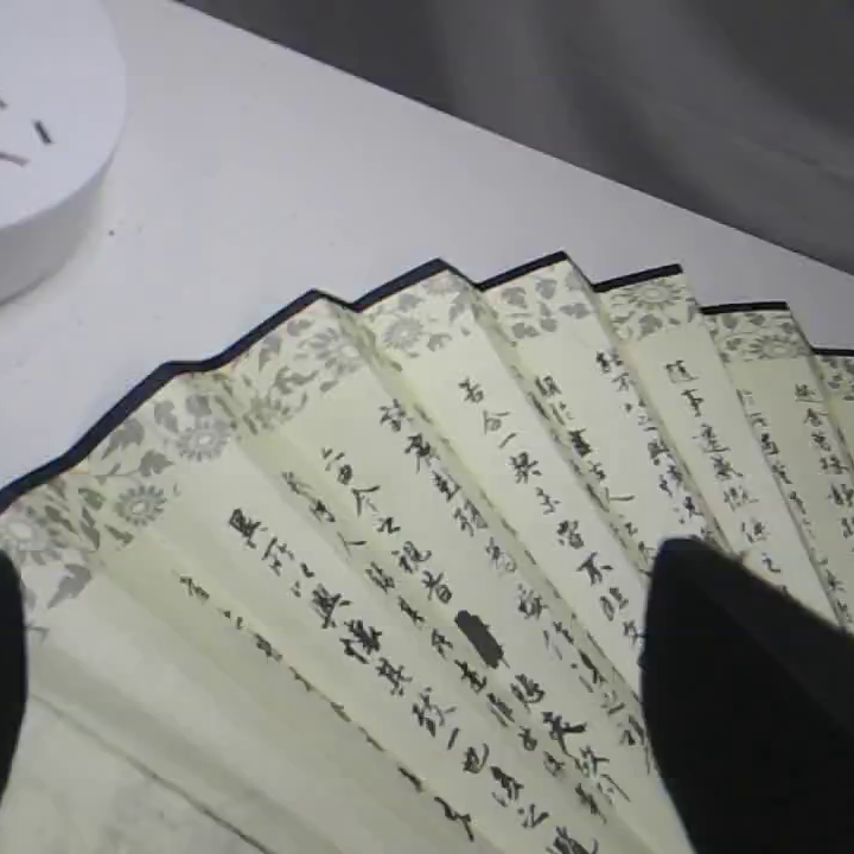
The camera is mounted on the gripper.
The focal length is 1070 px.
Prompt: With x growing to the right, is centre_x minus the leaf at (126,434)'s x greater than zero?
Response: yes

Prompt: If the robot finishes with the leaf at (126,434) and moves on to the folding fan at (368,505), is its sideways motion in the image to the left or right?
Response: right

